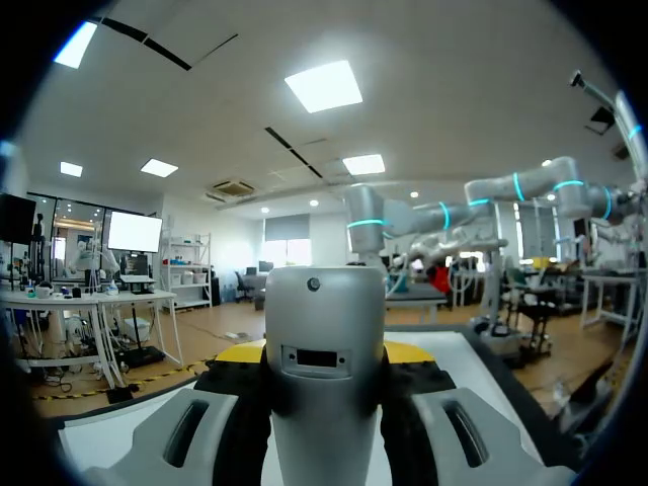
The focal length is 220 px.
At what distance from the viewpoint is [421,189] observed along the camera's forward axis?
159.50 inches

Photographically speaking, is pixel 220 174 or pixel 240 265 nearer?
pixel 220 174

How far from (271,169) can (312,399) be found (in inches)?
148.44

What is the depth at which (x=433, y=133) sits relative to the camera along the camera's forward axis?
7.405 feet

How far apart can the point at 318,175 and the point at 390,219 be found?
345.4cm

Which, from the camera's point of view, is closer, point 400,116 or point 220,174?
point 400,116

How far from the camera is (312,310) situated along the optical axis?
0.074 m

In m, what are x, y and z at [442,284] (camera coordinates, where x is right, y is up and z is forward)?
(2.306, -0.680, 3.884)

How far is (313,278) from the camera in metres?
0.075

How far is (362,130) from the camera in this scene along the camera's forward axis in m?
2.373

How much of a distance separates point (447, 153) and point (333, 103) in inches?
77.87

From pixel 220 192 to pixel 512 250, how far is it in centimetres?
682.3

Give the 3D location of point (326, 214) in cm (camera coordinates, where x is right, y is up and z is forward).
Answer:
(-6.4, 92.5, 542.1)

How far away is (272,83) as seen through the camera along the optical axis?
4.953 feet

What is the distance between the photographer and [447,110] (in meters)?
1.767

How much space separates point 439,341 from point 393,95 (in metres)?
2.196

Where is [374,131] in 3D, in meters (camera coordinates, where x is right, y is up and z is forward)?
(0.570, 1.512, 2.377)

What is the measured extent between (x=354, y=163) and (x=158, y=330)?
140.56 inches

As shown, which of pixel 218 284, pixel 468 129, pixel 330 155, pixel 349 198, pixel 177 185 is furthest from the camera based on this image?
pixel 218 284

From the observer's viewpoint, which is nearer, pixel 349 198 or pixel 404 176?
pixel 349 198

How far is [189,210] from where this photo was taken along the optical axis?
4.277 meters

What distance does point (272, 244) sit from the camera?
5753 millimetres

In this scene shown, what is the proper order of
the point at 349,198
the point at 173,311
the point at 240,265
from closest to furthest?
the point at 349,198 → the point at 173,311 → the point at 240,265
